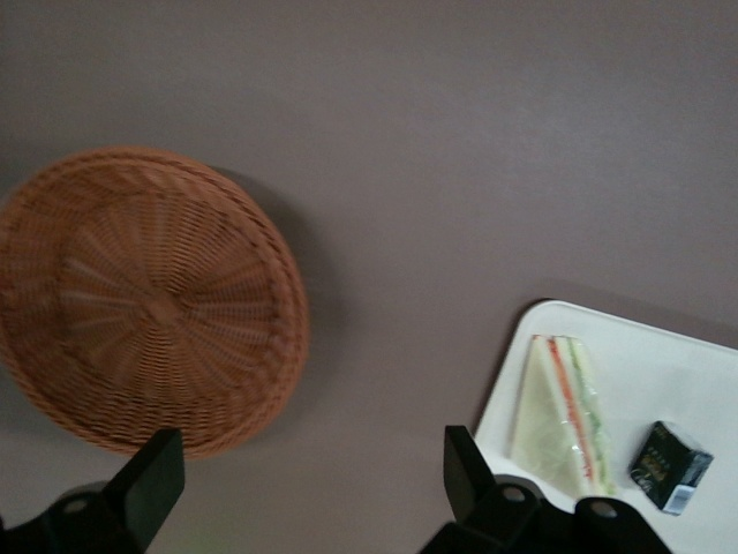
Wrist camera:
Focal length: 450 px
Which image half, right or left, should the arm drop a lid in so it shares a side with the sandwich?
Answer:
right
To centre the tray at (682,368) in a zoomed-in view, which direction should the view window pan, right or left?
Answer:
right
